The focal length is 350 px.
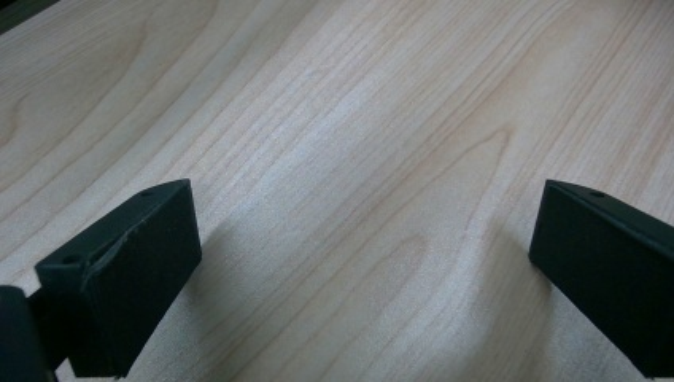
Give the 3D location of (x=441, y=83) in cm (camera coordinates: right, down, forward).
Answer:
(4.7, -4.9, 15.7)

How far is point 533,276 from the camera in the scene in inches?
4.52

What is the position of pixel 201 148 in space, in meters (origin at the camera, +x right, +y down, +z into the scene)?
(-0.057, -0.018, 0.143)

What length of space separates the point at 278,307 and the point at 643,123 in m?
0.169

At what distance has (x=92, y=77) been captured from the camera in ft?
0.520

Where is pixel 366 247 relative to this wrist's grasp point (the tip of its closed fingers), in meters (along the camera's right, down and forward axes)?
(0.001, 0.013, 0.016)

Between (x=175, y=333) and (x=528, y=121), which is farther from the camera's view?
(x=528, y=121)

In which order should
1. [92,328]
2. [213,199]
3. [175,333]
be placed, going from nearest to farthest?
1. [92,328]
2. [175,333]
3. [213,199]

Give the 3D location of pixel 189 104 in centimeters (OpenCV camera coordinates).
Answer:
(-6.5, -3.9, 15.2)

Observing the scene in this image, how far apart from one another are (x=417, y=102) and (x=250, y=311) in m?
0.109

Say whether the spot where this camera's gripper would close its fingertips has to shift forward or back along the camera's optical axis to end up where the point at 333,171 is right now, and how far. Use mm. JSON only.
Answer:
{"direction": "forward", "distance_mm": 28}

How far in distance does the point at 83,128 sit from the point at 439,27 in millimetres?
171

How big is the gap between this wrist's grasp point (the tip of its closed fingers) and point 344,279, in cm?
2.7

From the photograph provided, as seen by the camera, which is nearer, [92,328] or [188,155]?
[92,328]

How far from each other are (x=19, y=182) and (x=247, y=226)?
0.314ft

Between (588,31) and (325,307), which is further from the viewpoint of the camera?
(588,31)

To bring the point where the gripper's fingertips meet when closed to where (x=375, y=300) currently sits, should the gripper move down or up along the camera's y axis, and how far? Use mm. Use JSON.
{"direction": "down", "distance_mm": 31}

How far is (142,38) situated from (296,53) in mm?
78

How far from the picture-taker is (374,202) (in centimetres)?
13.6

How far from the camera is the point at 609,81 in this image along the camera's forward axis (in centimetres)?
15.6

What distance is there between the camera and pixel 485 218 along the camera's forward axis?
133 mm

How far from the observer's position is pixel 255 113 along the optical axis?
0.150m

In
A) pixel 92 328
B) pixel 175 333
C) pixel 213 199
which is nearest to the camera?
pixel 92 328

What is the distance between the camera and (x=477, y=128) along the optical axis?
0.147m

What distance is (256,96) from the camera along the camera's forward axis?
15.4 cm

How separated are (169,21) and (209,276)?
13.8 cm

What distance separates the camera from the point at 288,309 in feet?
0.396
